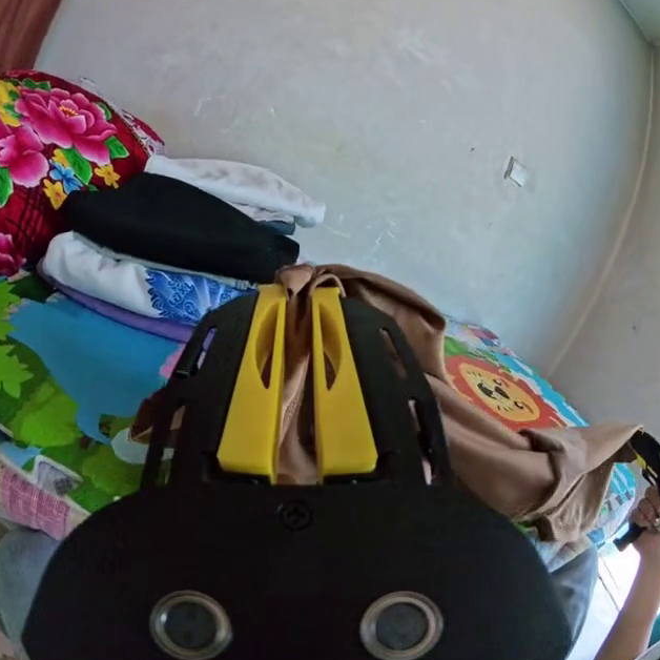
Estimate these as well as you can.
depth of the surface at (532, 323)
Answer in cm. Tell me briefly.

The surface at (532, 323) has a depth from the camera of 142.5 cm.

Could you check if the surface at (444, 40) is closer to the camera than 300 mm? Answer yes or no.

no

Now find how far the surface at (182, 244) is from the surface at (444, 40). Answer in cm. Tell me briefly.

Straight-line distance, the surface at (444, 40) to the surface at (182, 244): 121.4 cm.

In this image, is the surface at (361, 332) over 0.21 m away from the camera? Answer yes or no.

no

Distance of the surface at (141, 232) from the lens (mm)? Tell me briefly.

The z-distance from the camera to the surface at (141, 232) is 331 mm.

